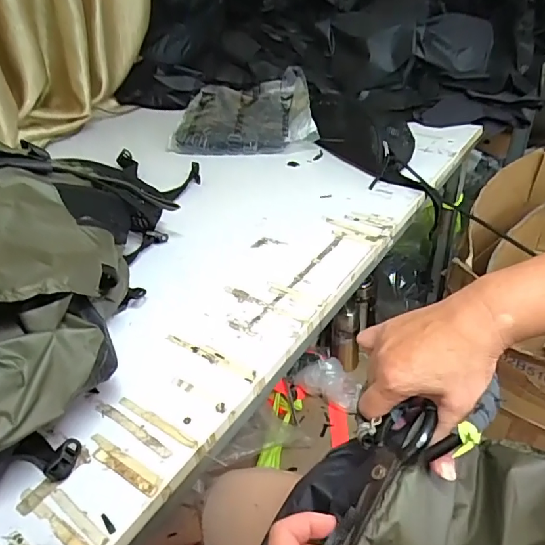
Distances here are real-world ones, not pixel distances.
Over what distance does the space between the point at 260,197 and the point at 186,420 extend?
412mm

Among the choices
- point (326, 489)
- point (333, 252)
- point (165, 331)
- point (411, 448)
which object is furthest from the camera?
point (333, 252)

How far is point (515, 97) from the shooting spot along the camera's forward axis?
1.02m

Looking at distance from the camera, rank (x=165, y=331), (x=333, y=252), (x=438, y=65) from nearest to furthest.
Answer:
(x=165, y=331)
(x=333, y=252)
(x=438, y=65)

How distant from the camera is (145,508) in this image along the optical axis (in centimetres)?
38.7

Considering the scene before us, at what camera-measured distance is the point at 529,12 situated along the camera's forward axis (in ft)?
4.10

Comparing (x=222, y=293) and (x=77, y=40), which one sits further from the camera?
(x=77, y=40)

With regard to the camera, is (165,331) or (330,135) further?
(330,135)

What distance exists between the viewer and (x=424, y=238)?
1.20 m

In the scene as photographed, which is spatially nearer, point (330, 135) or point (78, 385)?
point (78, 385)

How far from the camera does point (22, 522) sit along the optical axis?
0.38 metres

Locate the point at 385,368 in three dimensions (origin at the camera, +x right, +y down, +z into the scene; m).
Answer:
(0.087, 0.074, 0.362)

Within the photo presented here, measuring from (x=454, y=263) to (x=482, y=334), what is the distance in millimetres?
558

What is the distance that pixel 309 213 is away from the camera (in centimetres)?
72.7

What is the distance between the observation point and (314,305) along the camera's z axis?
565mm

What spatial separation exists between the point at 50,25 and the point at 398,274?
3.006 feet

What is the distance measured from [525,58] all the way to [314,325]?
102.0cm

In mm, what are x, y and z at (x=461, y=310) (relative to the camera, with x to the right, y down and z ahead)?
(143, 28, 353)

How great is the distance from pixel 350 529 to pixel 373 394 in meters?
0.10

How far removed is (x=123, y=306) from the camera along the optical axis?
57.2 centimetres

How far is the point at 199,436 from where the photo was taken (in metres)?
0.43

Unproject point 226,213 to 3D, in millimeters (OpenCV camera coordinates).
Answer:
(-74, -95, 755)

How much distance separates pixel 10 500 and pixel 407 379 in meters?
0.34
